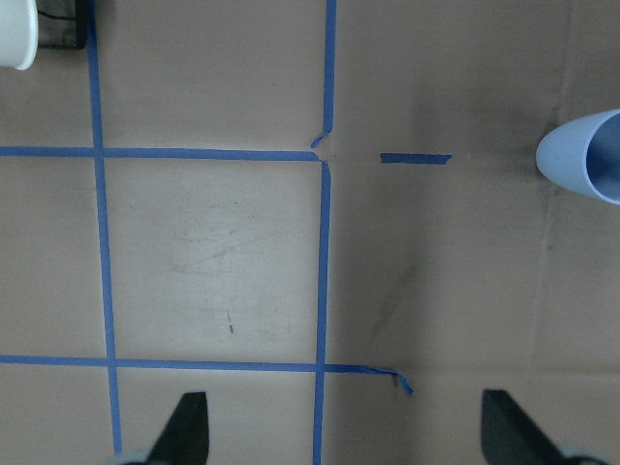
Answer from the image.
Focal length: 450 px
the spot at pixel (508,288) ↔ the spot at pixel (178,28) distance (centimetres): 44.1
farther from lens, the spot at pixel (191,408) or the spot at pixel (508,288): spot at pixel (508,288)
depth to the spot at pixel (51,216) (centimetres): 48.5
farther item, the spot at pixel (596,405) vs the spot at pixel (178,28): spot at pixel (596,405)
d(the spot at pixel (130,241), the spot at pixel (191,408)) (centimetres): 39.6
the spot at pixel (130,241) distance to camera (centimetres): 49.0
